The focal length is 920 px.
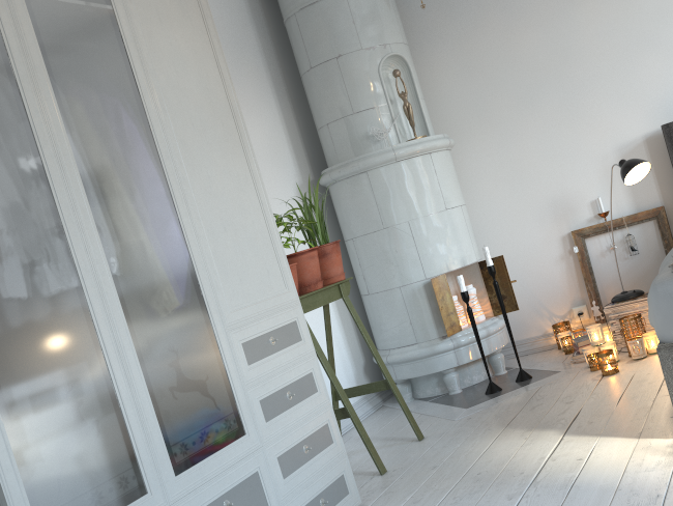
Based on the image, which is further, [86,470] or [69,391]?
[69,391]

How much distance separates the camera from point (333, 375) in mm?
3713

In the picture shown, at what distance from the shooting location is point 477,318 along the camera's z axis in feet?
16.1

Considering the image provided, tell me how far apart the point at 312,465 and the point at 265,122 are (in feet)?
7.69

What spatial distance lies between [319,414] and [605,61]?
9.18 ft

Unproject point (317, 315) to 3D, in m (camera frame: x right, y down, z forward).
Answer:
(-0.10, 0.33, 4.89)

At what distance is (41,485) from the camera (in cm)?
313

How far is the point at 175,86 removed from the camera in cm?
300

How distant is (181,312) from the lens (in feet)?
11.7

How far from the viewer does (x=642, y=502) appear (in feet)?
8.10

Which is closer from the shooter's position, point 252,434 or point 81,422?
point 252,434

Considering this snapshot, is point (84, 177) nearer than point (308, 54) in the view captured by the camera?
Yes

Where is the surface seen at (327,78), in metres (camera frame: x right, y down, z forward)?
(-0.04, -0.92, 4.89)

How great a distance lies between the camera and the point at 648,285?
4.98m

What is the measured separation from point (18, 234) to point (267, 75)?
2.04 m

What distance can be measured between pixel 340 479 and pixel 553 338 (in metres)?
2.39

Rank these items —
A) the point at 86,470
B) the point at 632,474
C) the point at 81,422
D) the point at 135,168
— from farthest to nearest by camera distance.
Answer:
1. the point at 135,168
2. the point at 81,422
3. the point at 86,470
4. the point at 632,474

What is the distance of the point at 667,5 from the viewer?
4.75m

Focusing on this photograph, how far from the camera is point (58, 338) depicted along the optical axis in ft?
11.3

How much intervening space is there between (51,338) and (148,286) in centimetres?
39

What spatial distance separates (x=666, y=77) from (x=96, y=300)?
11.5 ft

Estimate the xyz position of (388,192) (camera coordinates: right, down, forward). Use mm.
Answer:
(273, -315, 4779)

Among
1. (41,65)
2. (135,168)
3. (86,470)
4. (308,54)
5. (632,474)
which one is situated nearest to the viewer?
(41,65)
